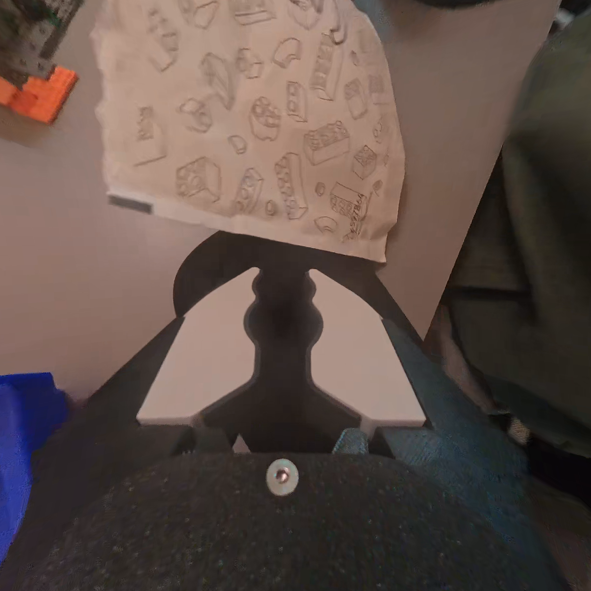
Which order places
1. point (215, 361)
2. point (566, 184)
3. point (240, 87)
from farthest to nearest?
1. point (566, 184)
2. point (240, 87)
3. point (215, 361)

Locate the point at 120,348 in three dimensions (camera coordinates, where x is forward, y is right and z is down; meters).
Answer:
(0.184, -0.123, 0.037)

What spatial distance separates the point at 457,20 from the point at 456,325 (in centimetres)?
25.5

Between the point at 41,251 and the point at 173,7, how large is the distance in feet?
0.623

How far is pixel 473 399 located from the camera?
0.249 metres

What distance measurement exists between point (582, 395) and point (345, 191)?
0.600ft

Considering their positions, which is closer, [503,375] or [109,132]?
[109,132]

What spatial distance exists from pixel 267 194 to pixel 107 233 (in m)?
0.146

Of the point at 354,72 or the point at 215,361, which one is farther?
the point at 354,72

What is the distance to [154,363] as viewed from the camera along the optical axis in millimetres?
74

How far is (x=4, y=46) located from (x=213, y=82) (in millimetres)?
263

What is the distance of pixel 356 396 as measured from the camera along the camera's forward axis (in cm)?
6.9

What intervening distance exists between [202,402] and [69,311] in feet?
0.607

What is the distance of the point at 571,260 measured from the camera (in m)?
0.164

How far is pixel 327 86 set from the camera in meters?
0.136

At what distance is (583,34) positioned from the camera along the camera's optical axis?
6.77 inches

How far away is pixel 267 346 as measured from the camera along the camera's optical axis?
166 millimetres

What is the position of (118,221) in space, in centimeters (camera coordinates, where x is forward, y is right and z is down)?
(19.7, -13.4, -5.6)

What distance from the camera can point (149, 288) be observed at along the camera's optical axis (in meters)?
0.190

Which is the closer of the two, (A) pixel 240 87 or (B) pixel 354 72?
(A) pixel 240 87

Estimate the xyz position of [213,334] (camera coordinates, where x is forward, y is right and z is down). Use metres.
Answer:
(0.085, -0.026, 0.013)

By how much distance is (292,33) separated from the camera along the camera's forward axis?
0.121 m

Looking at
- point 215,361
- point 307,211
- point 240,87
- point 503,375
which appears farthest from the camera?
point 503,375
